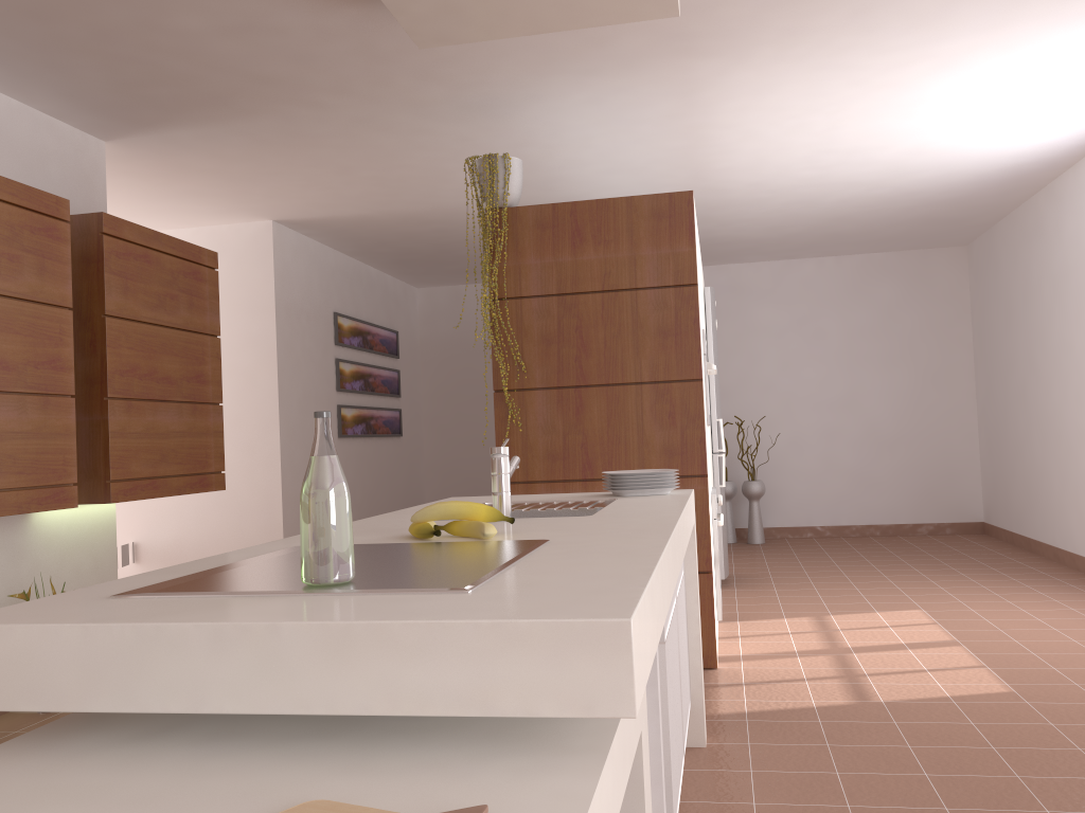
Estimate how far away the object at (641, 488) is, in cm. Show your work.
Edge pixels: (603, 488), (678, 487)
Physical size ≈ 23.3 cm
Apparent size = √((678 − 603)² + (488 − 487)²) = 75 px
Focal length ≈ 940 px
Depth = focal length × physical size ÷ apparent size = 940 × 23.3 ÷ 75 = 292.0 cm
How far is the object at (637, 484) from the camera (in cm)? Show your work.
Edge pixels: (603, 483), (679, 484)
Physical size ≈ 23.7 cm
Apparent size = √((679 − 603)² + (484 − 483)²) = 76 px
Depth = focal length × physical size ÷ apparent size = 940 × 23.7 ÷ 76 = 293.1 cm
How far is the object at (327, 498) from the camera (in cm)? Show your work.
Edge pixels: (321, 411), (328, 585)
Physical size ≈ 23.4 cm
Apparent size = √((328 − 321)² + (585 − 411)²) = 174 px
Depth = focal length × physical size ÷ apparent size = 940 × 23.4 ÷ 174 = 126.4 cm
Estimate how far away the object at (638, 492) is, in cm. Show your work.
Edge pixels: (611, 494), (674, 490)
Physical size ≈ 19.7 cm
Apparent size = √((674 − 611)² + (494 − 490)²) = 63 px
Depth = focal length × physical size ÷ apparent size = 940 × 19.7 ÷ 63 = 293.9 cm
